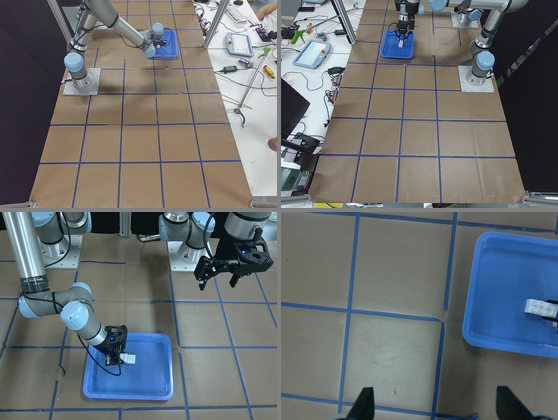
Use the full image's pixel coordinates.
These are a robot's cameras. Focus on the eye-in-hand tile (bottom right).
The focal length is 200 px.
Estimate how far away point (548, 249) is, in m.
0.469
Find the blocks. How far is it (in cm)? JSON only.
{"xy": [540, 307], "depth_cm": 46.7}
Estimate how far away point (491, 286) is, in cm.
49.0
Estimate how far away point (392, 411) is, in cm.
51.5
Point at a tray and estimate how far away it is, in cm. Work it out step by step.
Position in the image: (506, 299)
Edges: (509, 351), (525, 236)
Size in the image = √((525 − 509)² + (351 − 236)²) = 116 px
Real size ≈ 26.6 cm
Distance = focal length × real size ÷ size in the image = 200 × 26.6 ÷ 116 = 45.9 cm
